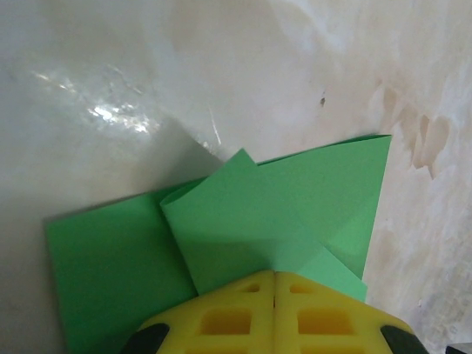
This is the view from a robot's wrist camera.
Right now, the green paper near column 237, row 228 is 1.1in from the gripper tips.
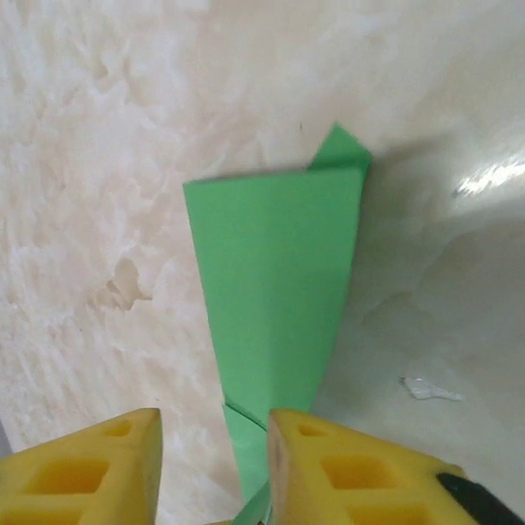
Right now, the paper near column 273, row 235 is 3.0in from the gripper tips.
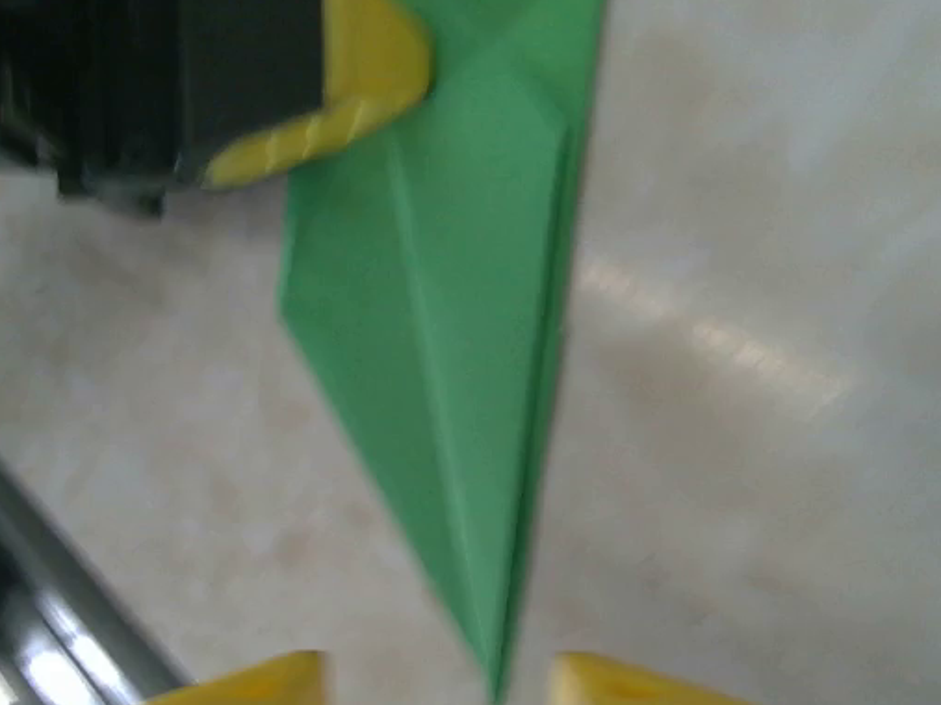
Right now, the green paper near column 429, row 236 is 5.1in from the gripper tips.
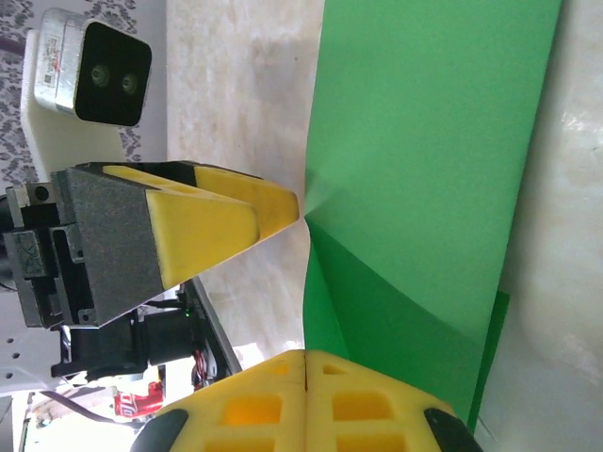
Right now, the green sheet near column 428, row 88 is 3.6in from the gripper tips.
